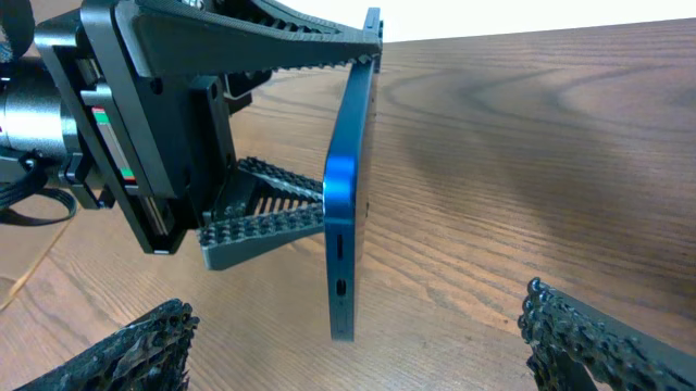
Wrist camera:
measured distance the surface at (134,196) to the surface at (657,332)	33 cm.
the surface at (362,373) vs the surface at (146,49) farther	The surface at (362,373).
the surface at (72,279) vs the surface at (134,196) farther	The surface at (72,279).
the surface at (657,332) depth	24 cm.
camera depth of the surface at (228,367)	38 cm.
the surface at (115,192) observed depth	13 cm.
